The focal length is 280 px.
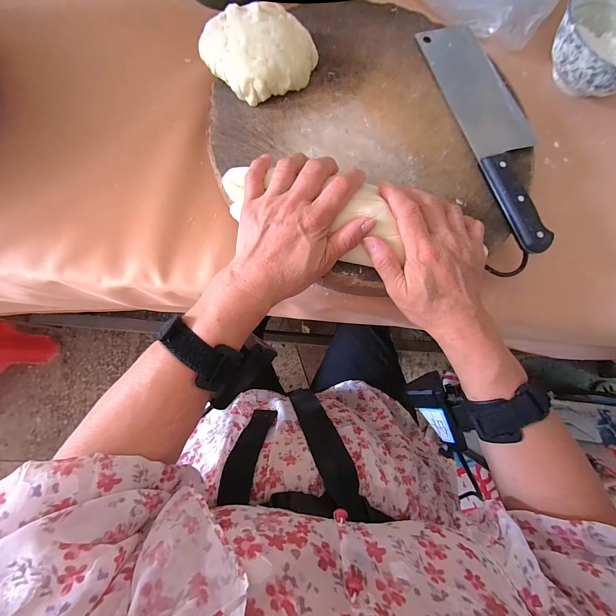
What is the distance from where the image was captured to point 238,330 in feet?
0.722

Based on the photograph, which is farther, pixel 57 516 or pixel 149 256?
pixel 149 256

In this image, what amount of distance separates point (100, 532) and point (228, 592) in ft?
0.263

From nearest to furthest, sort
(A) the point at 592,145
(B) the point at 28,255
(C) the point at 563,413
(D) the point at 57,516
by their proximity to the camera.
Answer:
(D) the point at 57,516 < (B) the point at 28,255 < (A) the point at 592,145 < (C) the point at 563,413

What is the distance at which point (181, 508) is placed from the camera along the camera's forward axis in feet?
0.574

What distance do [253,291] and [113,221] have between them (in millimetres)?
194

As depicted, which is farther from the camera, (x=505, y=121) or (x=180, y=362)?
(x=505, y=121)

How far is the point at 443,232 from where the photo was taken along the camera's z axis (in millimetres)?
239

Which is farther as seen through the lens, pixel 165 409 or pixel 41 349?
pixel 41 349

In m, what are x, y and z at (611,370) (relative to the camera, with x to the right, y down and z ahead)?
(1.100, 0.228, 1.023)

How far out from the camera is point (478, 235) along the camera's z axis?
0.255m

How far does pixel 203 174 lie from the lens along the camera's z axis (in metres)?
0.317

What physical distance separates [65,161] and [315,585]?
433 millimetres

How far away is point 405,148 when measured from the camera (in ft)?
1.004

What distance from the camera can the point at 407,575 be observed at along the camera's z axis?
0.167 metres

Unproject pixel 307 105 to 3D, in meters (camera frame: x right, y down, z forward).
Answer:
(0.000, -0.219, 0.305)

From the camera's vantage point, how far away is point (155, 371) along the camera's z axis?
0.661 feet

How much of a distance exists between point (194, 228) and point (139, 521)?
0.255 m

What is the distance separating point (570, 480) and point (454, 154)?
318 millimetres

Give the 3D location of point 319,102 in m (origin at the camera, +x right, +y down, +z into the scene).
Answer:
(0.013, -0.224, 0.308)

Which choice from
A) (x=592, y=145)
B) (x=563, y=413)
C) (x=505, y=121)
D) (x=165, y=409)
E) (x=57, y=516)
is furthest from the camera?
(x=563, y=413)

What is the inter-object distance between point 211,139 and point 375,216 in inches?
7.37

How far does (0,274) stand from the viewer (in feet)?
0.924
